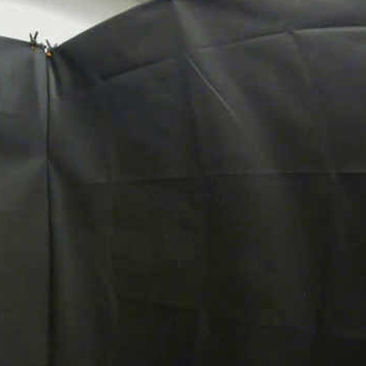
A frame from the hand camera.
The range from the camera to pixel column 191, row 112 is 32.0 inches.
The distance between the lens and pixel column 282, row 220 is 27.1 inches.
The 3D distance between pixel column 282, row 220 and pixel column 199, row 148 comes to 10.3 inches.
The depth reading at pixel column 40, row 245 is 39.8 inches.
